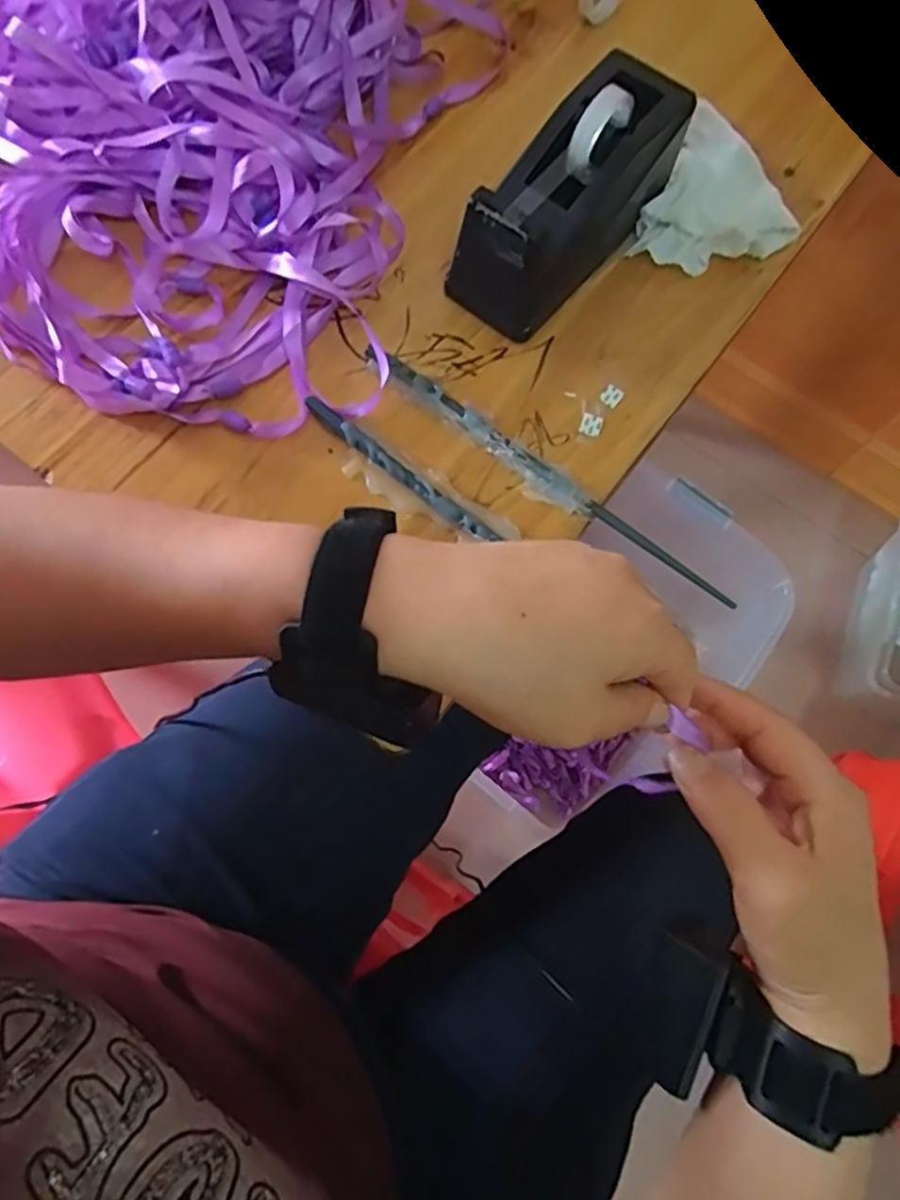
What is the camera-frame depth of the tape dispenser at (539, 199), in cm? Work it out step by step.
Opposite edges: (678, 83), (462, 307)
Actual size parallel to the image plane ≈ 17.2 cm
Apparent size = √((678 − 462)² + (307 − 83)²) = 311 px
Focal length ≈ 690 px
Distance from the camera = focal length × actual size ÷ apparent size = 690 × 17.2 ÷ 311 = 38.2 cm
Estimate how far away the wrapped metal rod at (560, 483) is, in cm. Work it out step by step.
Opposite edges: (385, 356), (736, 608)
Actual size parallel to the image plane ≈ 22.8 cm
Apparent size = √((736 − 385)² + (608 − 356)²) = 432 px
Distance from the camera = focal length × actual size ÷ apparent size = 690 × 22.8 ÷ 432 = 36.4 cm
